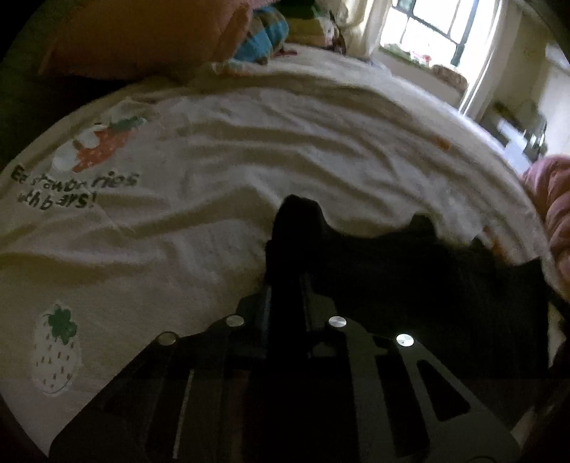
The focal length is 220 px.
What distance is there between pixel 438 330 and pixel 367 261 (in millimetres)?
78

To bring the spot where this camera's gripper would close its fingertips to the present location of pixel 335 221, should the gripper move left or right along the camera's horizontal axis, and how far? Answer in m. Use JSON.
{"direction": "right", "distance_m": 0.043}

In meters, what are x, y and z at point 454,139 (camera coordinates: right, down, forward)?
(0.516, -0.268, 0.482)

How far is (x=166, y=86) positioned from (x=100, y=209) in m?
0.282

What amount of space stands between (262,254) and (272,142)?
136 millimetres

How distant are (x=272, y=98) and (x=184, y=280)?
302mm

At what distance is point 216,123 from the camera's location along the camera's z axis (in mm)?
233

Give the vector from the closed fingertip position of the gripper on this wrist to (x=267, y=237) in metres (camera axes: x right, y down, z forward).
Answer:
(-0.012, -0.027, 0.029)

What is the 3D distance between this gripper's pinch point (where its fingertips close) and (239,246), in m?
0.043

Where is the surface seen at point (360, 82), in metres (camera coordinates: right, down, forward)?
(0.259, -0.497, 0.605)

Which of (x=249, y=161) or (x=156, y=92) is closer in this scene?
(x=249, y=161)

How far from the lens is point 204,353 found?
0.060 meters

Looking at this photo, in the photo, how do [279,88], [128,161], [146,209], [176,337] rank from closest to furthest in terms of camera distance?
[176,337] < [146,209] < [128,161] < [279,88]

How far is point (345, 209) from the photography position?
0.632 feet

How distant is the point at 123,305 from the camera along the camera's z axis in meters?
0.105

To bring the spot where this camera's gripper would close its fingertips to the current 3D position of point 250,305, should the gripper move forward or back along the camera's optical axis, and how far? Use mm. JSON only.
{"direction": "back", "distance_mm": 38}

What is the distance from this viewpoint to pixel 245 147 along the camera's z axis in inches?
8.36

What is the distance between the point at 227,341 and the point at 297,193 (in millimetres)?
146

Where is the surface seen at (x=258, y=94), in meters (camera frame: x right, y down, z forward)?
(-0.043, -0.215, 0.307)

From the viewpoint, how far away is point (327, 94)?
34.6 centimetres

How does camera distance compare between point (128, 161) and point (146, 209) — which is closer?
point (146, 209)

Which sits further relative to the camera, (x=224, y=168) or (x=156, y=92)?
(x=156, y=92)

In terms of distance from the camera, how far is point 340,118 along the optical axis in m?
0.309

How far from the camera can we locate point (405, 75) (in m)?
1.798

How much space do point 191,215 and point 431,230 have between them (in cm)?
20.8

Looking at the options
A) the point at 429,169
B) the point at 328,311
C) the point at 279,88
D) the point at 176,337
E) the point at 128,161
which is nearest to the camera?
the point at 176,337

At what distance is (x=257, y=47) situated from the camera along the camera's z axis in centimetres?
34.8
